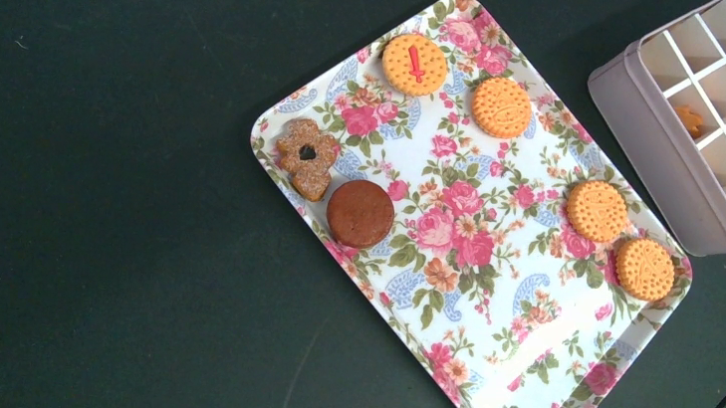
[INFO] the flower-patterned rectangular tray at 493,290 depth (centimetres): 31
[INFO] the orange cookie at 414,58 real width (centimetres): 5
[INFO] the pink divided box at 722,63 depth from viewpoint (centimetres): 34
